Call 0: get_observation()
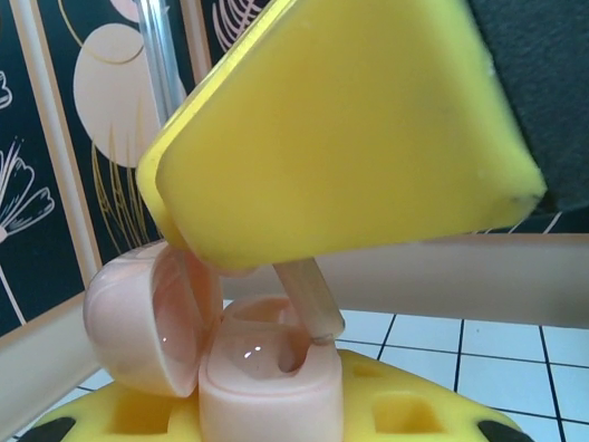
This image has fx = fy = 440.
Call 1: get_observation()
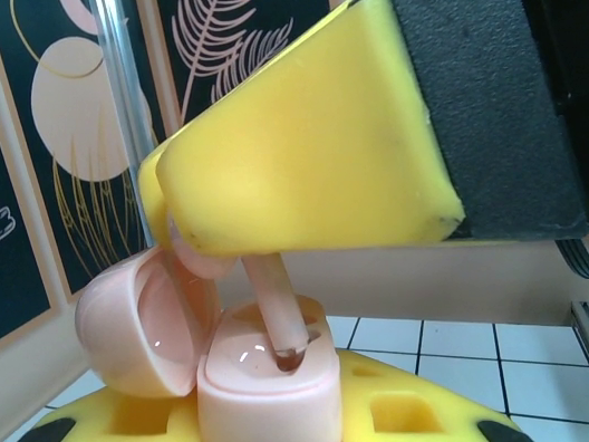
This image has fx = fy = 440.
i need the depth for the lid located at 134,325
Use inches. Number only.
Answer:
2.3
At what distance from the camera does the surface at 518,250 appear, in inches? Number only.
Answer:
27.6
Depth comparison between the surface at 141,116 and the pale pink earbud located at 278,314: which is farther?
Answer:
surface at 141,116
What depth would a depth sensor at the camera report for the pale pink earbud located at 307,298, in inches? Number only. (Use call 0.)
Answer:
2.9
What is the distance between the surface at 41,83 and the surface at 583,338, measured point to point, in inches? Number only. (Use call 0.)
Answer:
32.4
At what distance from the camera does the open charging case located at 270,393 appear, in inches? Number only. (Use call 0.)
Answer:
2.2
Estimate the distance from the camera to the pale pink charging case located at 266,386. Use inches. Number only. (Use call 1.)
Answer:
2.3
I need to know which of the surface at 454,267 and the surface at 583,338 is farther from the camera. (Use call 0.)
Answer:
surface at 454,267
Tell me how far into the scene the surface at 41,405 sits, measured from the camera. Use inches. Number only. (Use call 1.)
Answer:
24.5
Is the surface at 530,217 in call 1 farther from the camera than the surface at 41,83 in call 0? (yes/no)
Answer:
No
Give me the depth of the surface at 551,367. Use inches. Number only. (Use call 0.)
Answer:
21.6
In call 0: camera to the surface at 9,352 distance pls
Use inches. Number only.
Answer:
22.2
